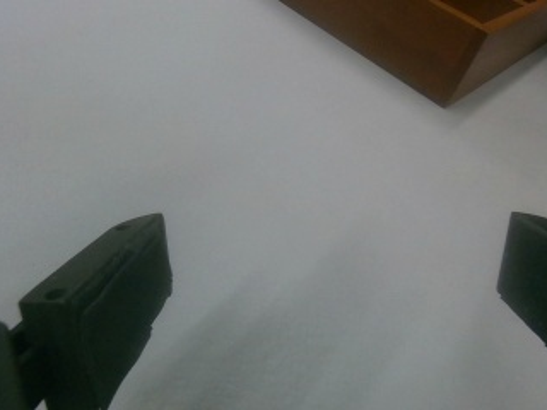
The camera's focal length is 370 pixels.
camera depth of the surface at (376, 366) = 12.9 cm.
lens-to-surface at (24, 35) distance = 22.4 cm.
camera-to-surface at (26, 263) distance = 13.9 cm.
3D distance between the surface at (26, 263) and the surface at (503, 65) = 31.1 cm.
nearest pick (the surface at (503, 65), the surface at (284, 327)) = The surface at (284, 327).
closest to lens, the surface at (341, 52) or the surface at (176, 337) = The surface at (176, 337).
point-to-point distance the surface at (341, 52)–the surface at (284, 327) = 20.1 cm.
